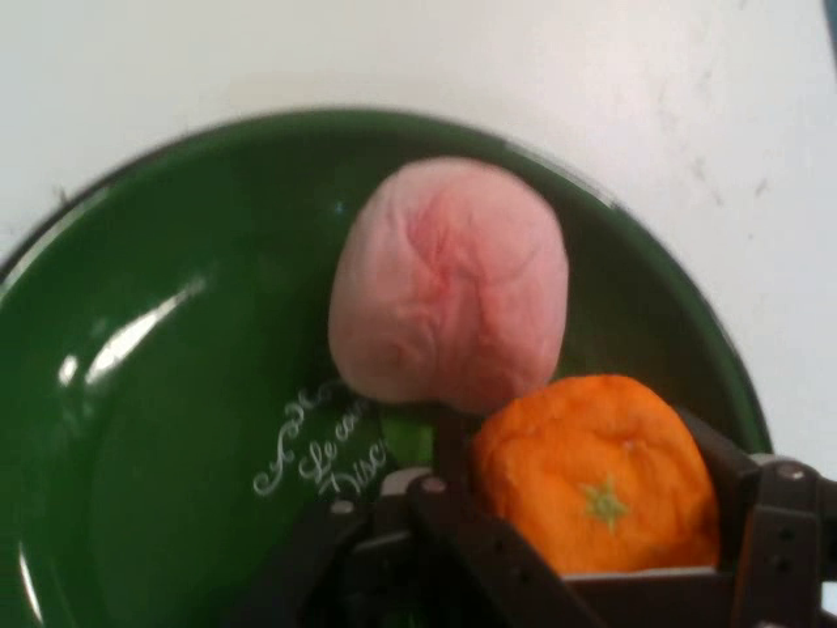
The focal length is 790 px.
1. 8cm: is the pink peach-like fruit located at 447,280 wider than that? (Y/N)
N
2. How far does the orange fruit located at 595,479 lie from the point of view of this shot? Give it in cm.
About 14.8cm from the camera.
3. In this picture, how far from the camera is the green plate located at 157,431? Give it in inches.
9.0in.
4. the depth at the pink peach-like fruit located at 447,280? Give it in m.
Looks like 0.195m.
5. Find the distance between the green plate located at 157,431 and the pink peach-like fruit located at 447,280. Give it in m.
It comes to 0.099m.
